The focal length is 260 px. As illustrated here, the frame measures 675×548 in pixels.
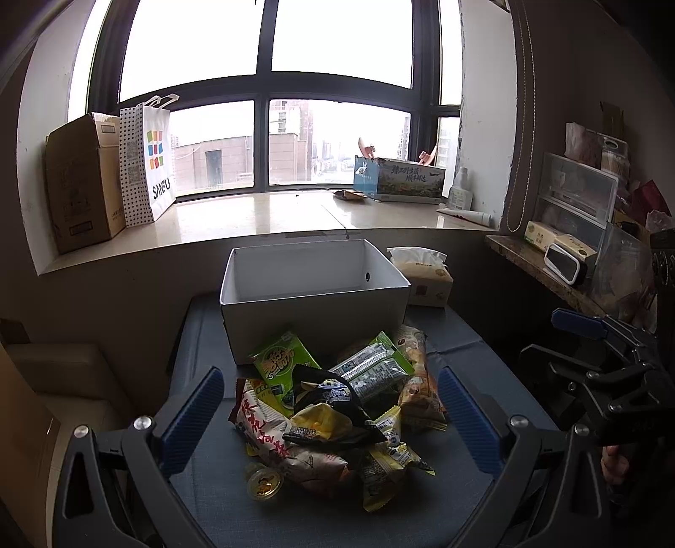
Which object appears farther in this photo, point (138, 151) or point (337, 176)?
point (337, 176)

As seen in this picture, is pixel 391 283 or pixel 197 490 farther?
pixel 391 283

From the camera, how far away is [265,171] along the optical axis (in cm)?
95.5

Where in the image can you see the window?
(270, 84)

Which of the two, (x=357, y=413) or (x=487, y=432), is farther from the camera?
(x=357, y=413)

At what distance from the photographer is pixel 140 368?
0.61 meters

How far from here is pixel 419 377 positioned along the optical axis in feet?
0.98

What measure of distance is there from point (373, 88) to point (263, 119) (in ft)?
1.62

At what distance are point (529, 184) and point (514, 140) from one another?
0.546 ft

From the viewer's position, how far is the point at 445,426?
27.2 centimetres

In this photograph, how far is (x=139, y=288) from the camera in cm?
50.0

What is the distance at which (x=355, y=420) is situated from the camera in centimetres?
22.7

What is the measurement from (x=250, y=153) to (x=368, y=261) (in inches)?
29.64

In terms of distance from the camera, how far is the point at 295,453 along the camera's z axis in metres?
0.22

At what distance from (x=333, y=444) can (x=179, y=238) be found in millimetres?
541

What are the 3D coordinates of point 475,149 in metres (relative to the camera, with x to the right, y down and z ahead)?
(0.522, -0.524, 0.740)

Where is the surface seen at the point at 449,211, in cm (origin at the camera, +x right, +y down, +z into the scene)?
(41.1, -28.5, 82.4)

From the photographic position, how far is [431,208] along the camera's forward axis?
0.87m
